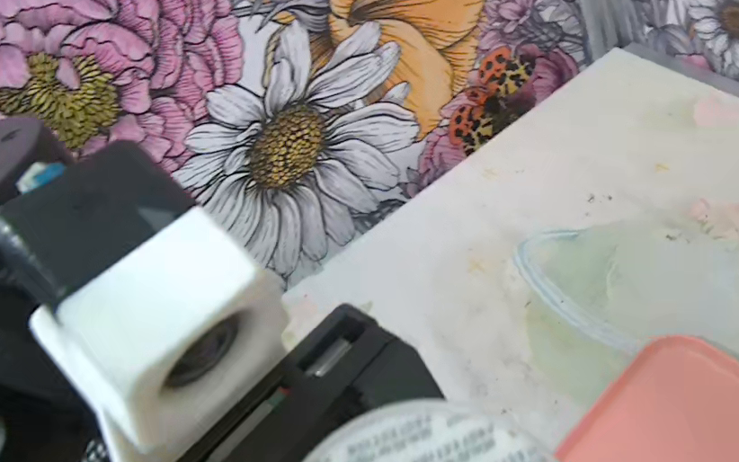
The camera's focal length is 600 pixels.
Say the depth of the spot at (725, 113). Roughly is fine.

61 cm

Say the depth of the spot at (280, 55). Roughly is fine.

66 cm

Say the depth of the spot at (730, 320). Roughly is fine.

48 cm

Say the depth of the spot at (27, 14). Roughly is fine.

56 cm

